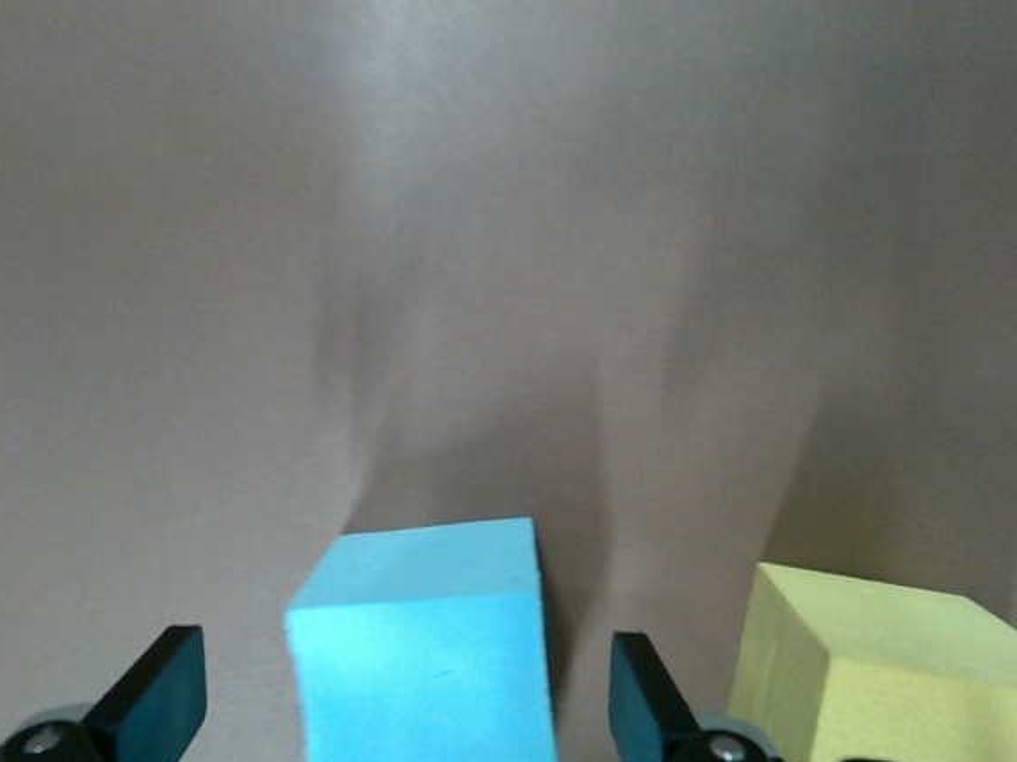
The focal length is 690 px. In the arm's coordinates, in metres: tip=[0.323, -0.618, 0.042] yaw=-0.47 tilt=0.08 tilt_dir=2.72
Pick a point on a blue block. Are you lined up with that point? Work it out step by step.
Blue block: at (417, 643)
Spot straight below the gripper: (409, 667)
Error right in the image ≈ 0.004 m
Error up in the image ≈ 0.011 m
Image right, in the arm's axes = (cos(yaw), sin(yaw)) = (cos(-0.47), sin(-0.47)) = (0.892, -0.453)
Image up, in the arm's axes = (-sin(yaw), cos(yaw)) = (0.453, 0.892)
Move = error right × image right + error up × image up = 0.004 × (0.892, -0.453) + 0.011 × (0.453, 0.892) = (0.009, 0.008) m
New position = tip + move = (0.323, -0.618) + (0.009, 0.008) = (0.332, -0.610) m
Length of the move = √(0.009² + 0.008²) = 0.012 m
Lined up (within 0.02 m)? 0.012 < 0.02, so yes
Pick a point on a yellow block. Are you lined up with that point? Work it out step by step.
Yellow block: at (857, 666)
Spot straight below the gripper: (409, 667)
Error right in the image ≈ 0.098 m
Error up in the image ≈ 0.005 m
Image right, in the arm's axes = (cos(yaw), sin(yaw)) = (cos(-0.47), sin(-0.47)) = (0.892, -0.453)
Image up, in the arm's axes = (-sin(yaw), cos(yaw)) = (0.453, 0.892)
Move = error right × image right + error up × image up = 0.098 × (0.892, -0.453) + 0.005 × (0.453, 0.892) = (0.090, -0.040) m
New position = tip + move = (0.323, -0.618) + (0.090, -0.040) = (0.413, -0.658) m
Length of the move = √(0.090² + (-0.040)²) = 0.098 m
Lined up (within 0.02 m)? 0.098 ≥ 0.02, so no
